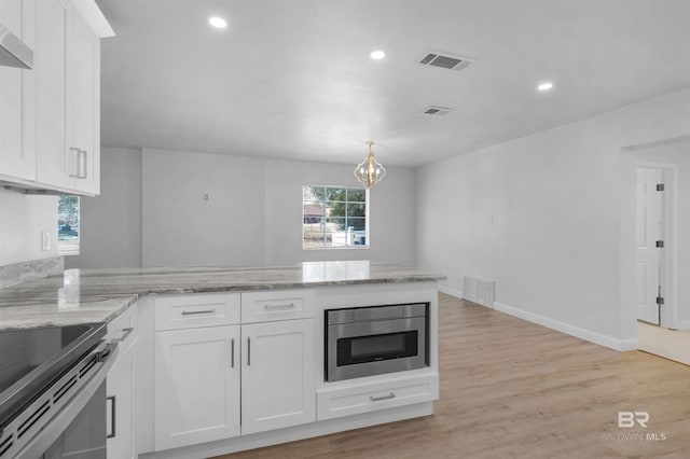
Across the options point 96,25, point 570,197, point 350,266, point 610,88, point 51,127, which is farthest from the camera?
point 570,197

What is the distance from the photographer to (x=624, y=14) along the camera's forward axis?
2.04 metres

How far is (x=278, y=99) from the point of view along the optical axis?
3473 millimetres

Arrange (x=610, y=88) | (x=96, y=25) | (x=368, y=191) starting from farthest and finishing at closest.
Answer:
1. (x=368, y=191)
2. (x=610, y=88)
3. (x=96, y=25)

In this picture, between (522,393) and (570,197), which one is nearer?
(522,393)

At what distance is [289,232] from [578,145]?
4.80m

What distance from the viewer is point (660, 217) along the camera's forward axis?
4.33 metres

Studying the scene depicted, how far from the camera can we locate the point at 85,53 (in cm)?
180

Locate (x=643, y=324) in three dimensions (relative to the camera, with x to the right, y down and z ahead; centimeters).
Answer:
(394, 126, 448)

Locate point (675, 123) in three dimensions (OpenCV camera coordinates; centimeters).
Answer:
(306, -98, 314)

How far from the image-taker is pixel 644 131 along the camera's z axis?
3387mm

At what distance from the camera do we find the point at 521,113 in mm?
3857

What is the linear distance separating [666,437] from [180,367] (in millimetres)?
2934

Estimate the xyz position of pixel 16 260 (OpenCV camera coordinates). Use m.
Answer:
(-1.87, 0.18, 1.93)

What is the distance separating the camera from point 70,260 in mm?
5559

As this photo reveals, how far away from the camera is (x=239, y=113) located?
12.8 ft

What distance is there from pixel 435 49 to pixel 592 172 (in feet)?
8.89

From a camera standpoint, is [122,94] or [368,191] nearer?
[122,94]

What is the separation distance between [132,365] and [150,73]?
2445 mm

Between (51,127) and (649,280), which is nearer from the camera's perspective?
(51,127)

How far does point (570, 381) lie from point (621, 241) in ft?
5.69

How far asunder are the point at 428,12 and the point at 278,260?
5261 mm

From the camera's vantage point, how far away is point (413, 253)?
7.72m
